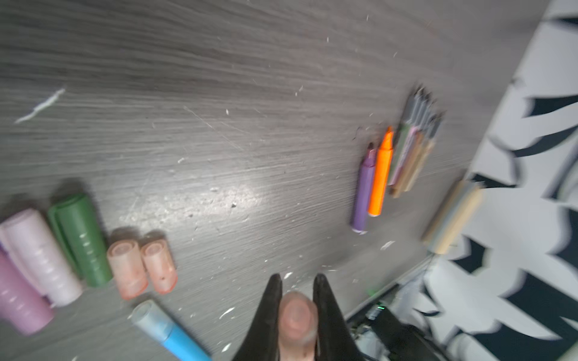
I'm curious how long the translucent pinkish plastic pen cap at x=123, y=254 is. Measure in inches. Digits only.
1.5
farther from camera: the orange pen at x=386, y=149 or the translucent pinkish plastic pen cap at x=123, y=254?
orange pen
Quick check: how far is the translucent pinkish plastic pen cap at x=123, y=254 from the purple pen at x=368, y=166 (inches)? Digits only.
9.1
